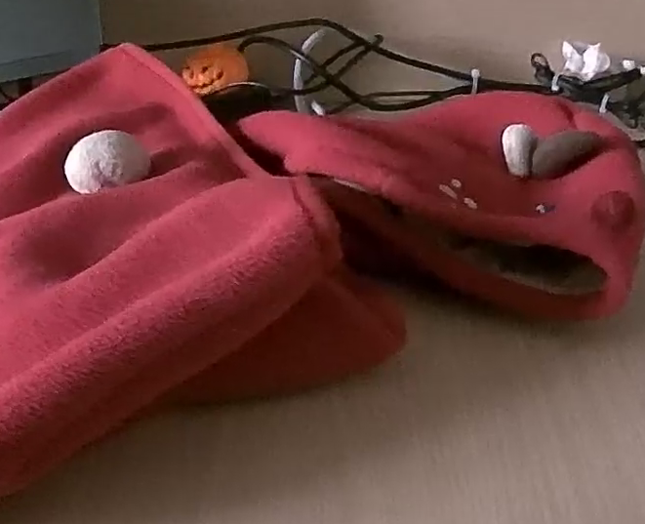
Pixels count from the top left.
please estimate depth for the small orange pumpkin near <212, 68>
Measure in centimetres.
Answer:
~59.6 cm
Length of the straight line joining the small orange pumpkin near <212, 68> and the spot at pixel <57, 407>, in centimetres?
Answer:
~43.7 cm
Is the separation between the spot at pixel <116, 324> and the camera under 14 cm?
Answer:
no
